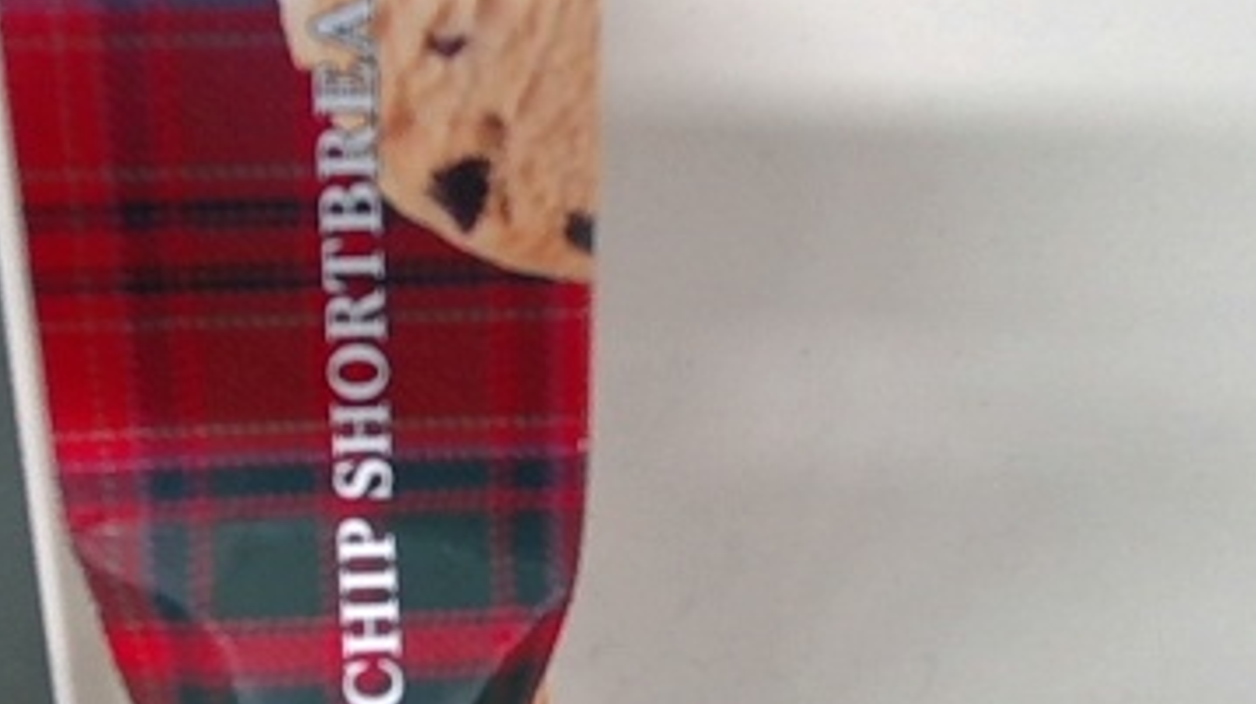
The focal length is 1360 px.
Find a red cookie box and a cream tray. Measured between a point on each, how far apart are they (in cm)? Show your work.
Red cookie box: pixel (306, 411), depth: about 9.8 cm
Cream tray: pixel (1058, 478), depth: about 20.9 cm
Difference across the image: about 10.3 cm
Depth difference = 20.9 - 9.8 = 11.1 cm
Distance = sqrt(difference across the image^2 + depth difference^2) = sqrt(10.3^2 + 11.1^2) = 15.1 cm
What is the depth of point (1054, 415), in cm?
20.5
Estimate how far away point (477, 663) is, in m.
0.102
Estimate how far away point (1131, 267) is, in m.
0.195
